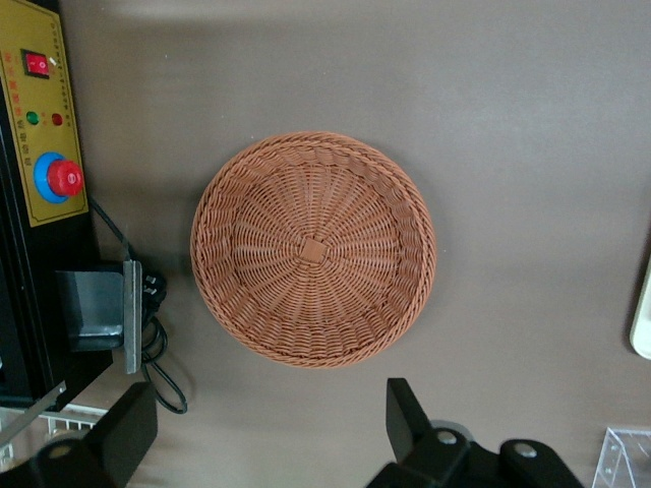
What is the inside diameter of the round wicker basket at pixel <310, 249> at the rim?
roughly 10.7 inches
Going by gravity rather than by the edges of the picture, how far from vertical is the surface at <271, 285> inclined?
roughly 89 deg
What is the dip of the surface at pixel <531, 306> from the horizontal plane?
roughly 0 deg
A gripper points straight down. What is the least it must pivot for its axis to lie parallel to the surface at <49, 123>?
roughly 3 deg
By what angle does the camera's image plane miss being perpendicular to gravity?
roughly 16 deg
